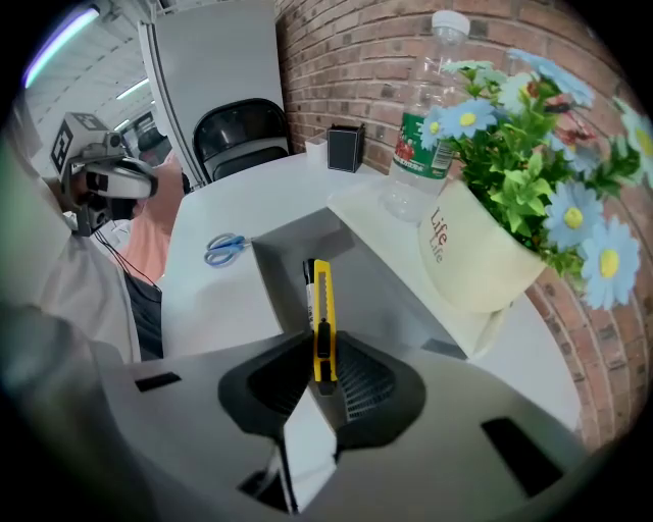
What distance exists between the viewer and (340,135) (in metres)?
0.344

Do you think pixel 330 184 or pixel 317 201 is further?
pixel 330 184

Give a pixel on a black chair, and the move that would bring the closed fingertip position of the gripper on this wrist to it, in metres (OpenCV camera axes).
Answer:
(238,127), offset (-0.382, -0.613, 0.388)

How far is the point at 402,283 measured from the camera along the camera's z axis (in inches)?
6.44

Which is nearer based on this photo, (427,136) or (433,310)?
(427,136)

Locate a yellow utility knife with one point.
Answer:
(322, 319)

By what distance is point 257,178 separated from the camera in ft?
1.380

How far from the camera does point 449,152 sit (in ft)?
0.335

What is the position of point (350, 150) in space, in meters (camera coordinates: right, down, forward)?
(0.062, -0.289, 0.368)

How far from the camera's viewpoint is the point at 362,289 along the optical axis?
197mm

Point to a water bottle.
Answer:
[423,127]

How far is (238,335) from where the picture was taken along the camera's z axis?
0.554ft

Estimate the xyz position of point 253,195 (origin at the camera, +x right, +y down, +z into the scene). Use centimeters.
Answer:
(-19.3, -16.0, 36.3)

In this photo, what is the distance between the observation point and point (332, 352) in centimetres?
10.6

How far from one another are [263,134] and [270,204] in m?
0.538

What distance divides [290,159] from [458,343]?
645mm

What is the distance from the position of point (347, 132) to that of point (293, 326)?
0.446m

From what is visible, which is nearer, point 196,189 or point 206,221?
point 206,221

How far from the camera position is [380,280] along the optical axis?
20.1cm

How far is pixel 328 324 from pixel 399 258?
96mm
